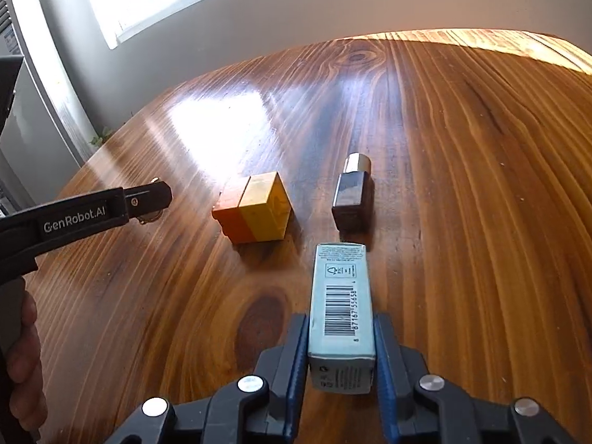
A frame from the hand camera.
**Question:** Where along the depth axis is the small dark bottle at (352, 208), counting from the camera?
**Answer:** 18.2 cm

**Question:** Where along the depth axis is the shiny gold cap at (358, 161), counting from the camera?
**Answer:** 21.3 cm

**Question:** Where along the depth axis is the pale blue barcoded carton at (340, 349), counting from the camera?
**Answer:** 10.1 cm

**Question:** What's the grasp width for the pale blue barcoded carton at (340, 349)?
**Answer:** 2.2 cm

